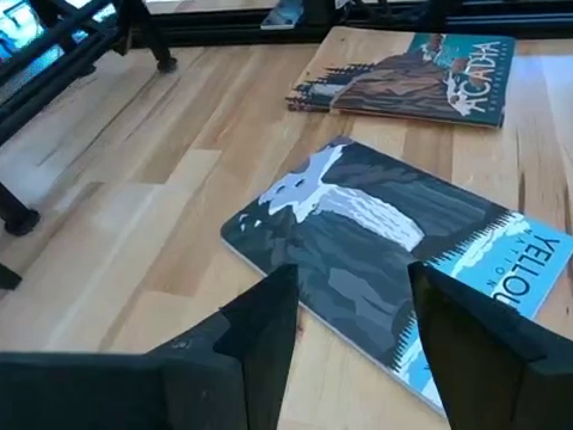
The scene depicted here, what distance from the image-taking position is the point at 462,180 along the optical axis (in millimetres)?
307

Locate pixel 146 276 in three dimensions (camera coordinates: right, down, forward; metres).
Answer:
(-0.109, 0.048, 0.313)

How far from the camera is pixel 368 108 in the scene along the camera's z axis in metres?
0.380

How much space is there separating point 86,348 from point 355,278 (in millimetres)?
194

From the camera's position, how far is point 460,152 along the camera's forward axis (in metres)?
0.328

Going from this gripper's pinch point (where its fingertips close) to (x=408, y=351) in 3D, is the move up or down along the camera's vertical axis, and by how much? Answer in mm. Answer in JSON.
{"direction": "down", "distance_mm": 62}

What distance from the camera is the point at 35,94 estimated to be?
1.250 ft

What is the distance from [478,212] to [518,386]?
0.827 feet

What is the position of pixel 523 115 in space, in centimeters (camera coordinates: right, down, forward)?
(22.2, -9.4, 34.2)

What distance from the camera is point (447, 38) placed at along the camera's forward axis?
43.2cm

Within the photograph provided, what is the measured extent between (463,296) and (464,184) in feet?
0.829

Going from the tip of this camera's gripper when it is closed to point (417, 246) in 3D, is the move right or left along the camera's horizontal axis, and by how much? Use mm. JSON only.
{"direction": "right", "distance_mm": 74}

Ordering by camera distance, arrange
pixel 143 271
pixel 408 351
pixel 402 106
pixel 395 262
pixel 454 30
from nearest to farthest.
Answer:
pixel 408 351
pixel 395 262
pixel 143 271
pixel 402 106
pixel 454 30

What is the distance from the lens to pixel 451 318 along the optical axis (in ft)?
0.248

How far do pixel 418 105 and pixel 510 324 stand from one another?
338 millimetres

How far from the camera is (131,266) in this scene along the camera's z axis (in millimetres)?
322

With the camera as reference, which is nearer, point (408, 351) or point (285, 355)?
point (285, 355)

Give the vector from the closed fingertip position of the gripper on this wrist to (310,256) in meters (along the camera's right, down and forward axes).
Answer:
(-0.001, 0.011, 0.180)

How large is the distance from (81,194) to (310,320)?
0.913 feet

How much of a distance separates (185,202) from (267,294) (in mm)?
289

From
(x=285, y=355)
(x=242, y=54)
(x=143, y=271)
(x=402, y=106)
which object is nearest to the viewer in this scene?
(x=285, y=355)

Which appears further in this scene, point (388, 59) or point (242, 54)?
point (242, 54)

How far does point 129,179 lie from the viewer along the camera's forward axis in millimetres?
401

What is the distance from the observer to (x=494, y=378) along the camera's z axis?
6.0 centimetres

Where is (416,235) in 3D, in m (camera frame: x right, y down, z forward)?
(0.096, 0.015, 0.277)

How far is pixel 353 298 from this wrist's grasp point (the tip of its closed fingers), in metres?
0.156
